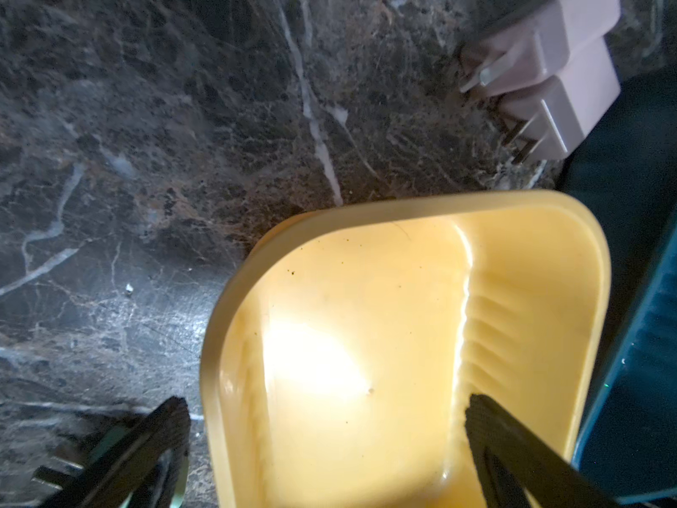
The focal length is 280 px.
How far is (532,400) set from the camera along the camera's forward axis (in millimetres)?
154

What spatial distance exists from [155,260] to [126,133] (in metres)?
0.052

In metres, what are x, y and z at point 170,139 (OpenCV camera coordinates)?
(-0.073, -0.046, 0.118)

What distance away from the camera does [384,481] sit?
205 mm

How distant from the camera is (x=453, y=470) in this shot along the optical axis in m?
0.213

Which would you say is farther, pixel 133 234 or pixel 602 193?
pixel 602 193

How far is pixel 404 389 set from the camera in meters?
0.190

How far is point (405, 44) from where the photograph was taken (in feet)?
0.454

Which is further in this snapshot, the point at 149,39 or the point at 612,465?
the point at 612,465

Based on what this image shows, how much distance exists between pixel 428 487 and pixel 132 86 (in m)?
0.290

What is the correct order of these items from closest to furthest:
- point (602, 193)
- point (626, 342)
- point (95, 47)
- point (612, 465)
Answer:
point (95, 47) < point (626, 342) < point (602, 193) < point (612, 465)

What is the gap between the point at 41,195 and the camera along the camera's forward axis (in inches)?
4.31

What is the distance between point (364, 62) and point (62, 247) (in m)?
0.156

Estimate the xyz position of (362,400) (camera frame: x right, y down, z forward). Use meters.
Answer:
(0.015, 0.086, 0.182)

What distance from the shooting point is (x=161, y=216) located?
12.5cm

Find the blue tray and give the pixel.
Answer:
[670,307]

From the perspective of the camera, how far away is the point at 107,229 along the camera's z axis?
120 millimetres

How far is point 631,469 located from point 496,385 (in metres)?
0.110
